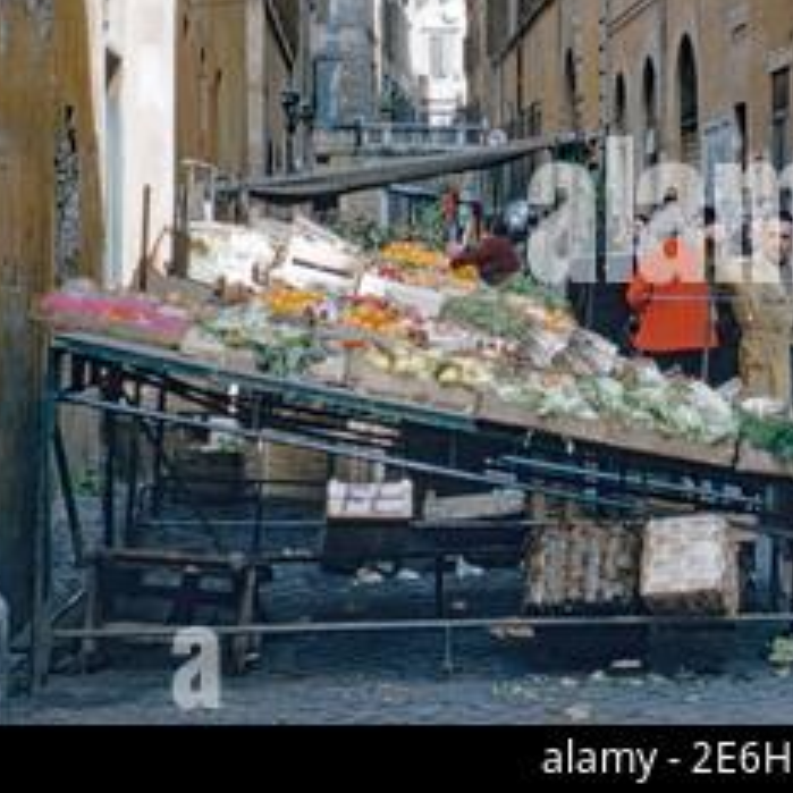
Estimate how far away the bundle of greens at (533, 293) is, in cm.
1543.8
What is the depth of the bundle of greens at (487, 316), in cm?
1138.7
